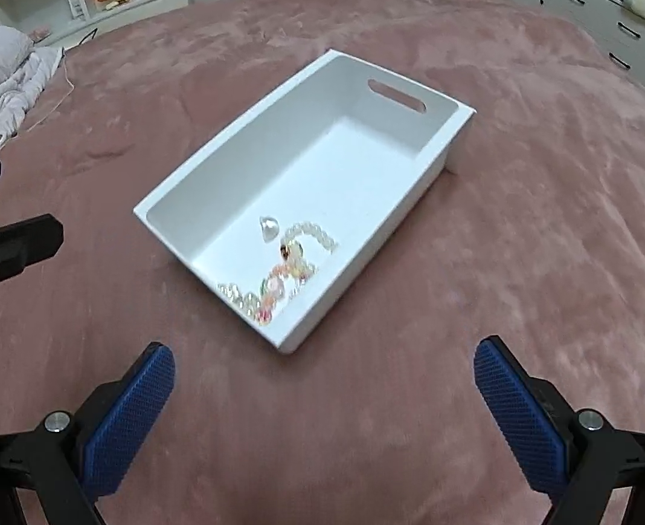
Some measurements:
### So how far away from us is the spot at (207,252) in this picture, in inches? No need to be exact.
About 15 inches.

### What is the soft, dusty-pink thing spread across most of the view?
A plush blanket or bed cover

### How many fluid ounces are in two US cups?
Two US cups equal 16 US fluid ounces.

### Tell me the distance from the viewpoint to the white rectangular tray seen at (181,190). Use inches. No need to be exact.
About 13 inches.

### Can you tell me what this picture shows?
A white open tray holding some beaded jewelry sits on a pinkish-brown plush cover, with black and blue gripper fingers at the lower edges.

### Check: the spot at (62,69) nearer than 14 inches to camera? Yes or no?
No.

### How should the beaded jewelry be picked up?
Lift it gently by the beads without tugging, so the strand doesn't snap or tangle.

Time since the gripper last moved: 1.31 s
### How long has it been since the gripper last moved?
1.31 seconds

